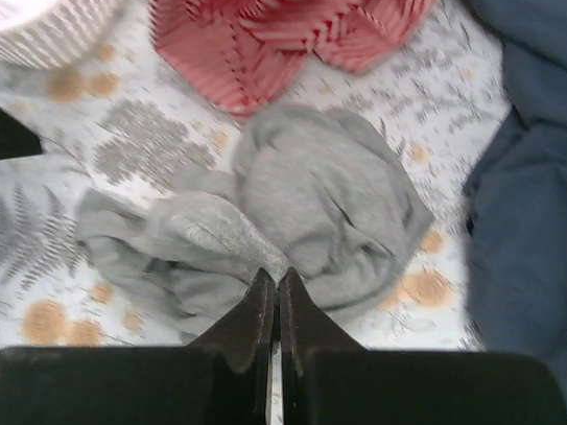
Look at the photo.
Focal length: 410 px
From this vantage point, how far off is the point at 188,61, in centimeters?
37.2 cm or so.
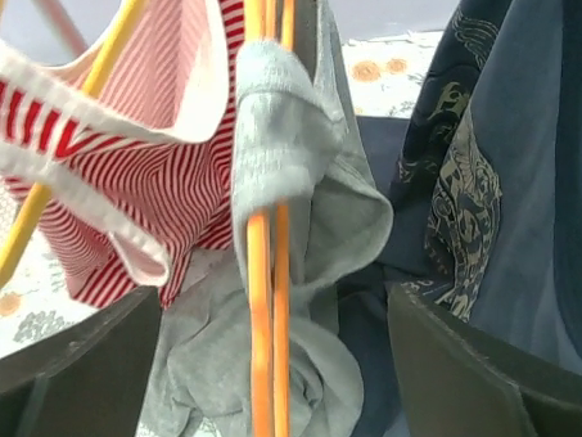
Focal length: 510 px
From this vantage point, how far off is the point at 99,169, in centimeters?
27.7 cm or so.
